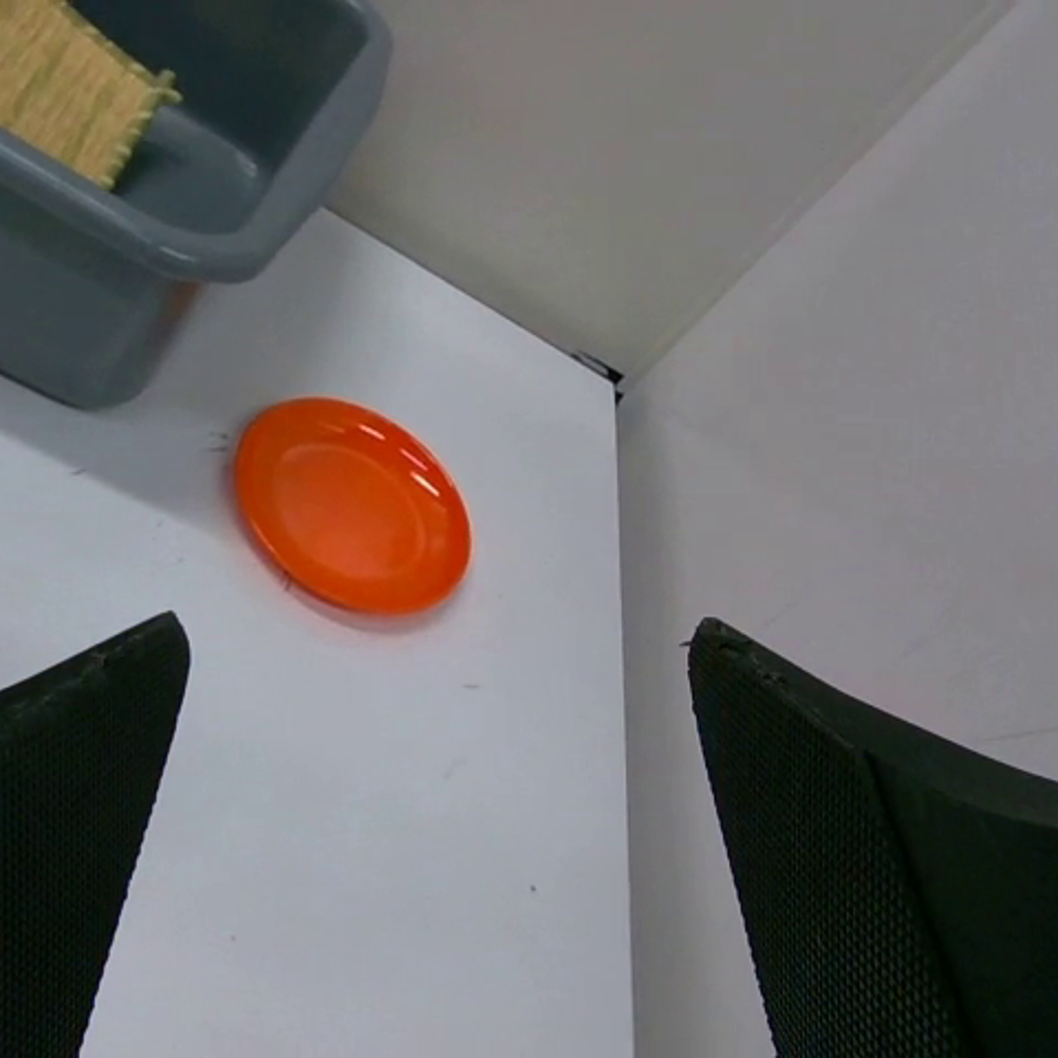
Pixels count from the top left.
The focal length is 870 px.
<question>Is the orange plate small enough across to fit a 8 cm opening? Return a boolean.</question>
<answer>False</answer>
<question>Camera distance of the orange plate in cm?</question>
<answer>About 51.9 cm.</answer>
